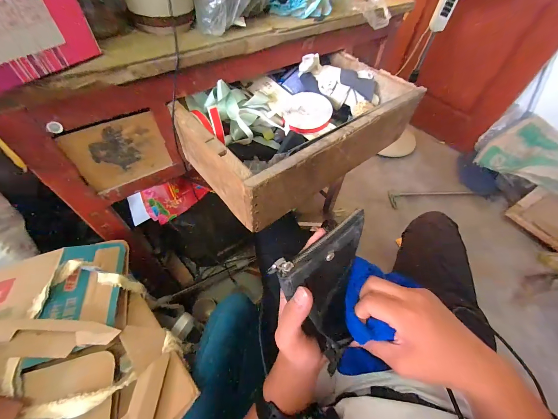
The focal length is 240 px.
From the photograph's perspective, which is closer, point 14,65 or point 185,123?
point 14,65

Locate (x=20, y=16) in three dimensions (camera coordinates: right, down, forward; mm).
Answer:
(-252, -188, 237)

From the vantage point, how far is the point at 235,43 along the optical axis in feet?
1.236

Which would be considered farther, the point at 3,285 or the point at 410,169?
the point at 410,169

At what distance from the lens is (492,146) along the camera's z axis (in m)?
1.261

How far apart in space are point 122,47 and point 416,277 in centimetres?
71.0

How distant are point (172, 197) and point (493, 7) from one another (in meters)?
1.698

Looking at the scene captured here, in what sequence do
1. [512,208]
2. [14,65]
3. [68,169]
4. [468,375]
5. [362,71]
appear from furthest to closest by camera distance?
[512,208]
[362,71]
[68,169]
[14,65]
[468,375]

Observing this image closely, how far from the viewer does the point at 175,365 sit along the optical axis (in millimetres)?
319

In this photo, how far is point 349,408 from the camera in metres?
0.282

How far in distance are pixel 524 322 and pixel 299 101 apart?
3.922 ft

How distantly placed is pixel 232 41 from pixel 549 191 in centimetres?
150.6

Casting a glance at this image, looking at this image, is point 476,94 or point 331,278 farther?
point 476,94

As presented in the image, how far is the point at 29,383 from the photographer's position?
0.286 meters

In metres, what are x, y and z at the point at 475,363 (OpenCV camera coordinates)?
(0.183, 0.143, 0.225)

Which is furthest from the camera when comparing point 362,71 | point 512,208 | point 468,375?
point 512,208

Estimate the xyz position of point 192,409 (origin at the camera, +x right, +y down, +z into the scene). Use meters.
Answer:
(-0.119, 0.273, 0.331)

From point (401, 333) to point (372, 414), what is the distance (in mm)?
117

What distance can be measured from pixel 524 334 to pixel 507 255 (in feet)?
1.009

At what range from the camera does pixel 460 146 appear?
149.6 centimetres

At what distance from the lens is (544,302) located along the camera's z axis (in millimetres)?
905

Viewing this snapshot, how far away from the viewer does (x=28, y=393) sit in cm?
28.0

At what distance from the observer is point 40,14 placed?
248 millimetres
